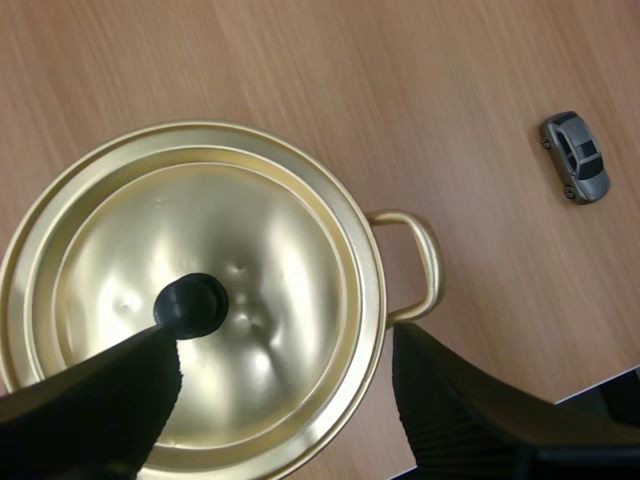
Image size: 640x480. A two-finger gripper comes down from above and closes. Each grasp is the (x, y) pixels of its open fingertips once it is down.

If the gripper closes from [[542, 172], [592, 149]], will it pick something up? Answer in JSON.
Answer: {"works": true}

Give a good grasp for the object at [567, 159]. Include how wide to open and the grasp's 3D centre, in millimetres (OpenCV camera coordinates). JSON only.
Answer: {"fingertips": [[538, 109], [597, 212]], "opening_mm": 86, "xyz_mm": [176, -58, 282]}

